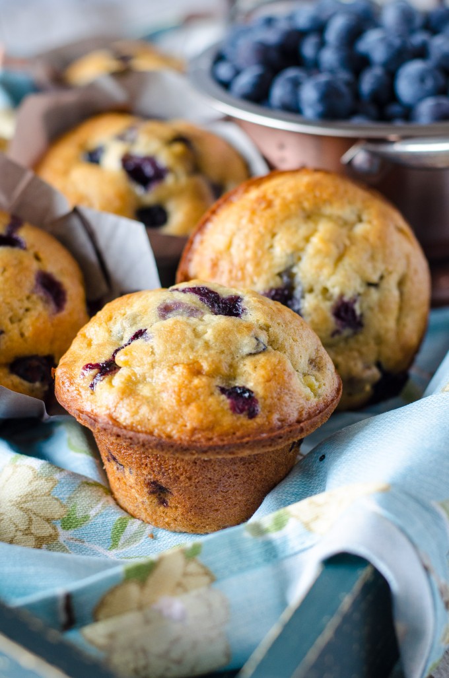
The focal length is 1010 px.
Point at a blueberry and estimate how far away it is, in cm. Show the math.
Position in the image: (216, 300)
Edges: (171, 288), (244, 311)
Span in pixels = √((244 − 171)² + (311 − 288)²) = 77 px
Real span ≈ 2.1 cm
Distance from the camera = focal length × real span / span in pixels = 1010 × 2.1 / 77 = 27.5 cm
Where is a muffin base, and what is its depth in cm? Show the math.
Position in the image: (191, 483)
Edges: (109, 481), (276, 483)
Span in pixels = √((276 − 109)² + (483 − 481)²) = 167 px
Real span ≈ 4.5 cm
Distance from the camera = focal length × real span / span in pixels = 1010 × 4.5 / 167 = 27.2 cm
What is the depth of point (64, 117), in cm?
40.7
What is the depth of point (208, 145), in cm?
39.1
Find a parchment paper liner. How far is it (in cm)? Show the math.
Position in the image: (134, 101)
Edges: (22, 103), (267, 166)
Span in pixels = √((267 − 22)² + (166 − 103)²) = 253 px
Real span ≈ 10.3 cm
Distance from the camera = focal length × real span / span in pixels = 1010 × 10.3 / 253 = 41.1 cm
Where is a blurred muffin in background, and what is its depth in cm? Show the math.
Position in the image: (143, 169)
Edges: (43, 159), (247, 177)
Span in pixels = √((247 − 43)² + (177 − 159)²) = 205 px
Real span ≈ 7.6 cm
Distance from the camera = focal length × real span / span in pixels = 1010 × 7.6 / 205 = 37.4 cm
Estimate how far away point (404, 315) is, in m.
0.320
